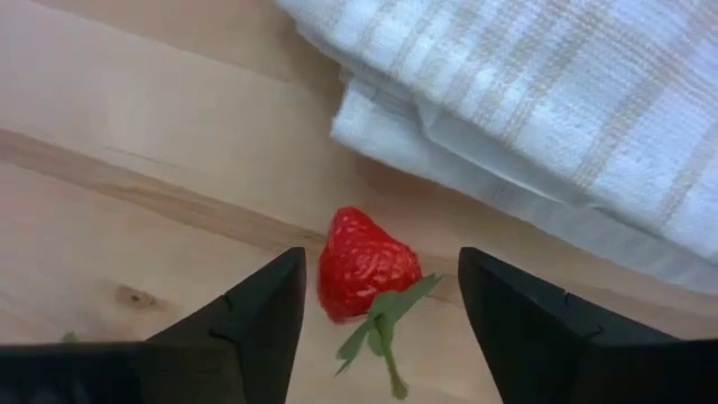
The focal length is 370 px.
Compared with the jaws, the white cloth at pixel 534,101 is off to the right.
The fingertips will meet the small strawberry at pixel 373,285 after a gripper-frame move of 6 mm to the left, 2 mm down and 9 mm back.
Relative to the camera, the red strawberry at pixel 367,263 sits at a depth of 103 mm.
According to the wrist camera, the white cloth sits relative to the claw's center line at 47 mm up.
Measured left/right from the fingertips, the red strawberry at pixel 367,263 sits 8 mm to the left.
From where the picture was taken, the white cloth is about 88 mm away.
